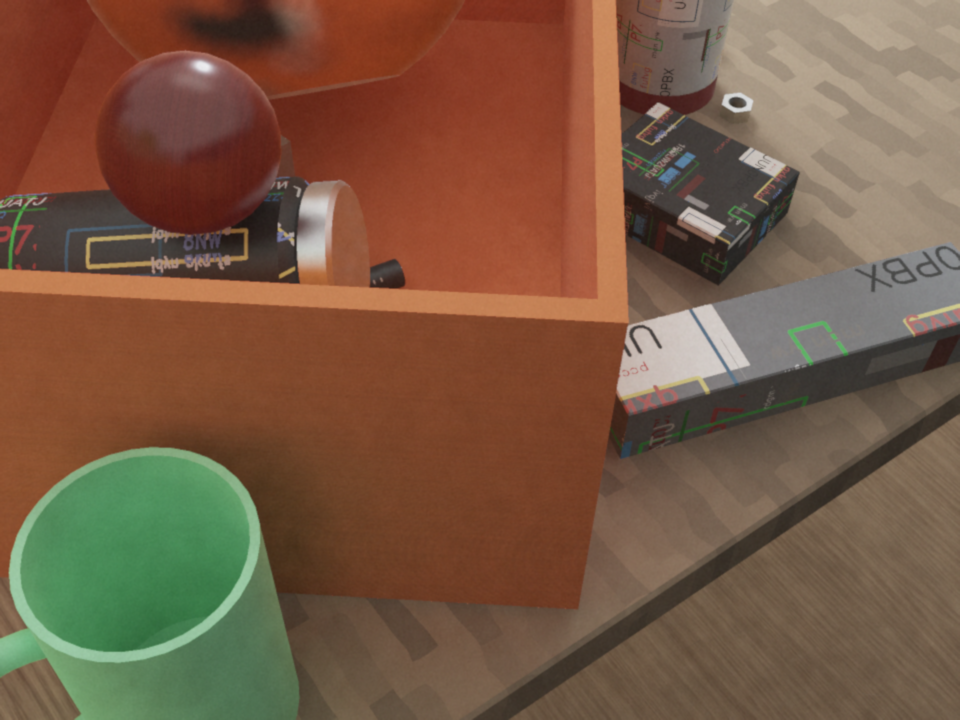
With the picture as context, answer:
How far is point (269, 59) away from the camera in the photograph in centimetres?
49.7

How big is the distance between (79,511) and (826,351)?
31.2 centimetres

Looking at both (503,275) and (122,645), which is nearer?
(122,645)

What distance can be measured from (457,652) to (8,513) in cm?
17.4

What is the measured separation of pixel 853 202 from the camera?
0.609 metres

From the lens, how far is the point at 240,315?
0.328m

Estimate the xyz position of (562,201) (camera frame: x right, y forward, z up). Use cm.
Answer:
(4.2, 58.8, 8.1)

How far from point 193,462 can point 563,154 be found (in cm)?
31.3

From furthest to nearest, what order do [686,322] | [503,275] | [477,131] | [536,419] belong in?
[477,131] → [503,275] → [686,322] → [536,419]

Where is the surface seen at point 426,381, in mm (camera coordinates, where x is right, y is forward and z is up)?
(-16, 347, -6)

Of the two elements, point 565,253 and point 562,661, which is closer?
point 562,661

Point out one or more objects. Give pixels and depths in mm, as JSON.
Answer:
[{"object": "nut", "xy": [736, 108], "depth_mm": 644}, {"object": "ball", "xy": [188, 143], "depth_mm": 394}]

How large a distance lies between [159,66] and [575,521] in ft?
0.708

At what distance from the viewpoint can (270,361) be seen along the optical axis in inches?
13.53

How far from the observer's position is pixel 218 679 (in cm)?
34.5

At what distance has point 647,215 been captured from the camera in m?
0.569

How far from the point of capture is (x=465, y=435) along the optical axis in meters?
0.367

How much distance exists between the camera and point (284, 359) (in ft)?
1.124
